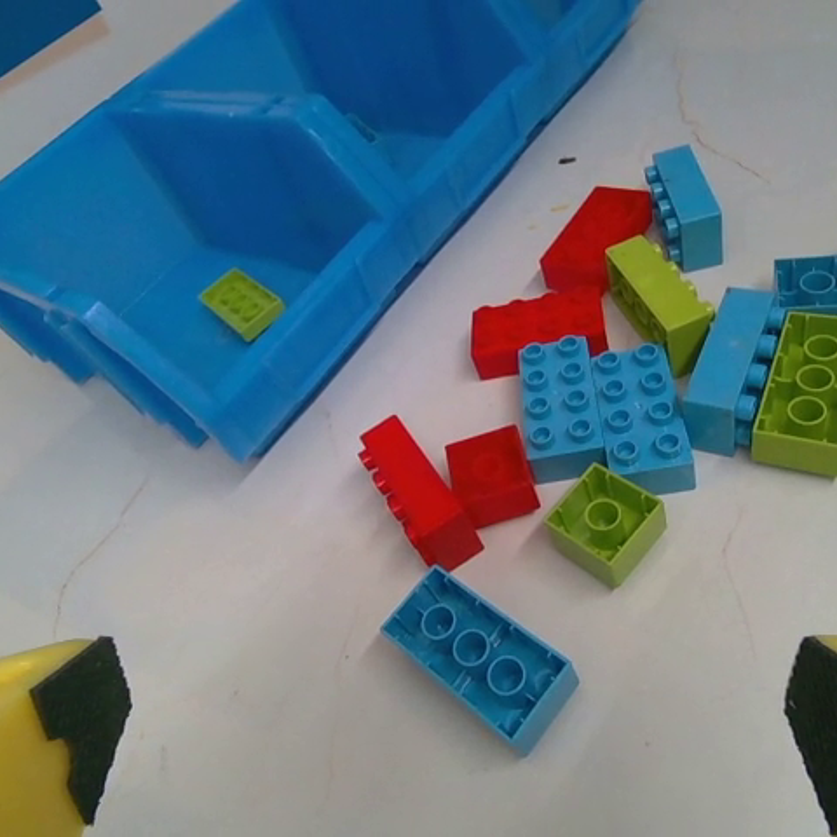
If the photo is cropped starting at the upper edge, would the blue brick at (511, 679) be removed before the lime green brick at (658, 300)?
No
Is the left half of the image free of the blue lego at (686, 208)?
Yes
Sweeping your eyes left to right across the picture, which one do you see second, the lime green brick at (658, 300) or the blue brick at (511, 679)?
The lime green brick
To slide the blue brick at (511, 679) away from the lime green brick at (658, 300), which way do I push it, right or left, from the camera's view?
Left
After mirroring the image top-to-bottom, which would appear higher, the small green square brick at (607, 522) or the blue brick at (511, 679)?
The blue brick
